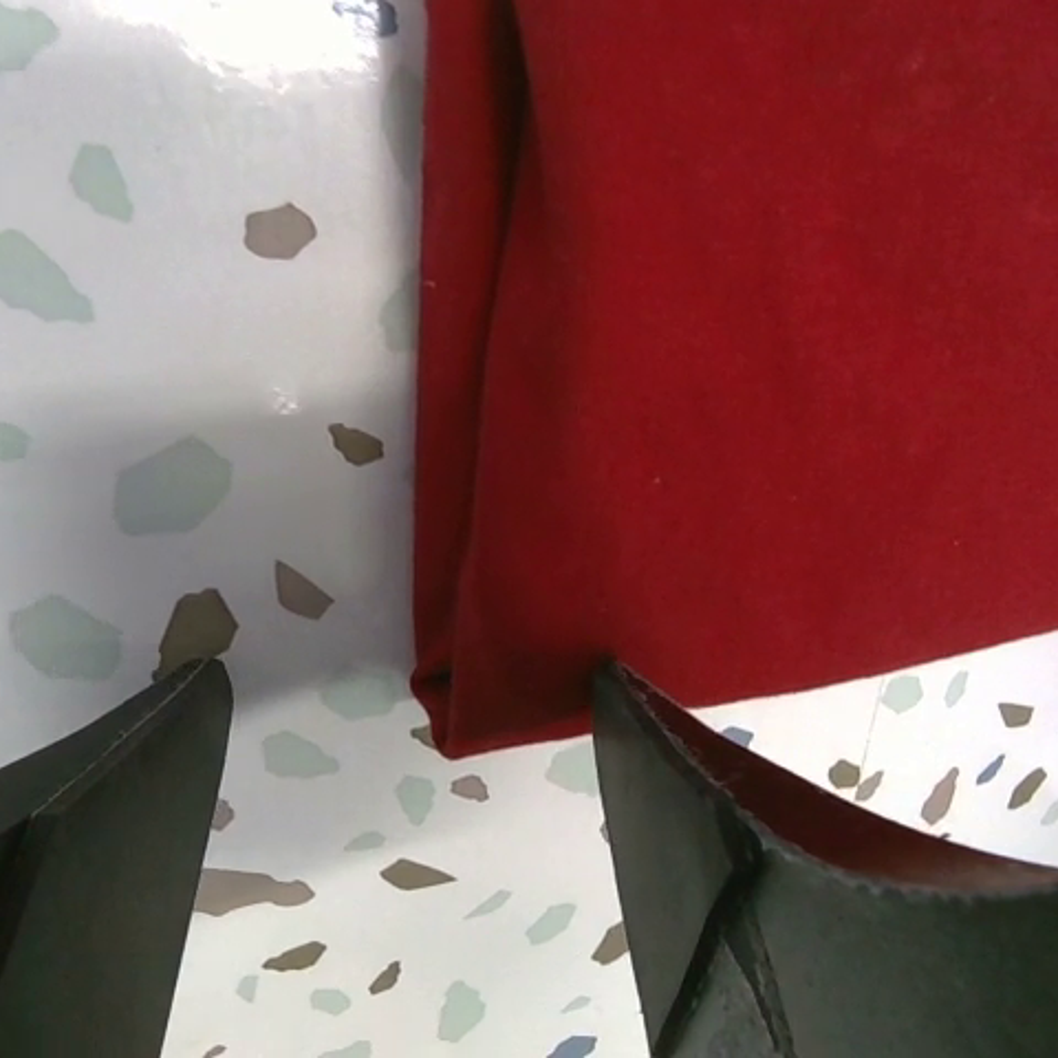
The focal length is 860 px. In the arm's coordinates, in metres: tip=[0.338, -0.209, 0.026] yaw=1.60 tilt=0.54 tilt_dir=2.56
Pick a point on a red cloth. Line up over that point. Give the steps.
Red cloth: at (781, 417)
Spot straight below the gripper: (385, 639)
Error right in the image: about 0.070 m
Error up in the image: about 0.040 m
Image right, in the arm's axes = (cos(yaw), sin(yaw)) = (cos(1.60), sin(1.60)) = (-0.029, 1.000)
Image up, in the arm's axes = (-sin(yaw), cos(yaw)) = (-1.000, -0.029)
Move = error right * image right + error up * image up = 0.070 * (-0.029, 1.000) + 0.040 * (-1.000, -0.029) = (-0.042, 0.069) m
Goal = tip + move = (0.338, -0.209) + (-0.042, 0.069) = (0.296, -0.140) m
Length of the move = sqrt((-0.042)^2 + 0.069^2) = 0.081 m
Lined up already (within 0.02 m)? 0.081 >= 0.02, so no
